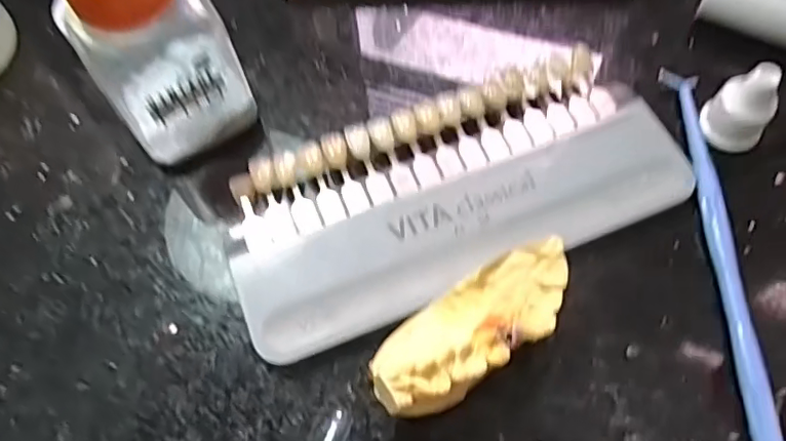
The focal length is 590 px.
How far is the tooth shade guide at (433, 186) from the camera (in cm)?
19.3
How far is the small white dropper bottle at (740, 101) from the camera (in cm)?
19.2
